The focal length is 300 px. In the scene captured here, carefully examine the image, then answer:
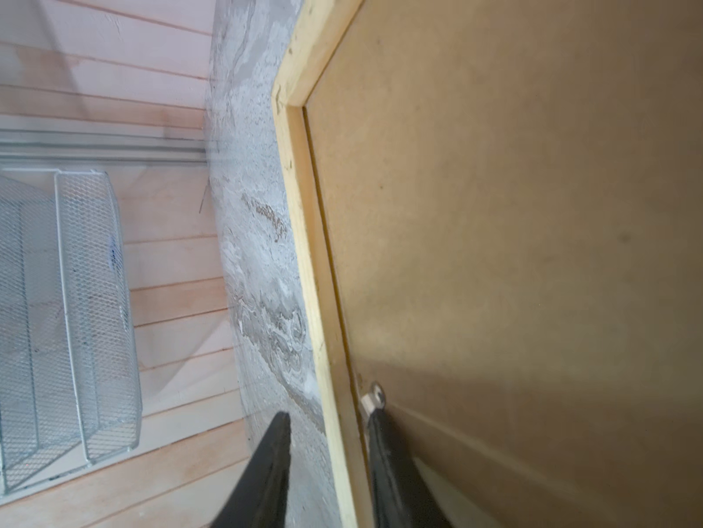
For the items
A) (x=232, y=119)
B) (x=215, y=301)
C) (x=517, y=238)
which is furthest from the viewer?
(x=215, y=301)

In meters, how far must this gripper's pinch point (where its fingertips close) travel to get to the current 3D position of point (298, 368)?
0.106

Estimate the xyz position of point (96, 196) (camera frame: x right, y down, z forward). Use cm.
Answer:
(-32.2, -7.9, 34.6)

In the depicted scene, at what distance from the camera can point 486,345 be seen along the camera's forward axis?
0.200ft

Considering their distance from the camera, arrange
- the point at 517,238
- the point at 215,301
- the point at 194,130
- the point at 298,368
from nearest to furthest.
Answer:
1. the point at 517,238
2. the point at 298,368
3. the point at 194,130
4. the point at 215,301

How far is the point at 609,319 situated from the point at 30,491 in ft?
2.129

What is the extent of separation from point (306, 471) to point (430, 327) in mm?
187

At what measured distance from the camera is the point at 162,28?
0.939ft

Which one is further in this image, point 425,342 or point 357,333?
point 357,333

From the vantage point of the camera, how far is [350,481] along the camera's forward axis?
0.341ft

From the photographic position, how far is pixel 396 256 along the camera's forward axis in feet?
0.264

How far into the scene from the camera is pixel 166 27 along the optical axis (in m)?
0.287

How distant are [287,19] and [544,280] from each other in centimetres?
16.3

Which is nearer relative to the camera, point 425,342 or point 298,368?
point 425,342

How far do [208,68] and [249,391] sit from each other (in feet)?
1.256

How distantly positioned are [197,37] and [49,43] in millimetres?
148

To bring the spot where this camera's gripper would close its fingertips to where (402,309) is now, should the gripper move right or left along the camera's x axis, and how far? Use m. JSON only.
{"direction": "right", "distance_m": 0.022}

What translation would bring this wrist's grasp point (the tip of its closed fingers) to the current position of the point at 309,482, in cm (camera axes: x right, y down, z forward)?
(-2.1, 9.3, 11.0)

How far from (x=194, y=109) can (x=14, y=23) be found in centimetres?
18.7

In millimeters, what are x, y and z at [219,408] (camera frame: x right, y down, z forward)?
(-233, 237, 504)

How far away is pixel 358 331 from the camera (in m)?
0.102

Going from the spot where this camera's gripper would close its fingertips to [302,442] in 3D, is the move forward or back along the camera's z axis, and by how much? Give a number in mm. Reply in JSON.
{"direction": "forward", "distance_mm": 113}

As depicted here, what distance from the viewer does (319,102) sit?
104 mm

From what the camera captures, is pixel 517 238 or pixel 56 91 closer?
pixel 517 238

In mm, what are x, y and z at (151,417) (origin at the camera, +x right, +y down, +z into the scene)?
(-322, 231, 453)

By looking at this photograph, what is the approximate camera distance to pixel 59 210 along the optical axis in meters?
0.312

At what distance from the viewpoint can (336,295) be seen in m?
0.111
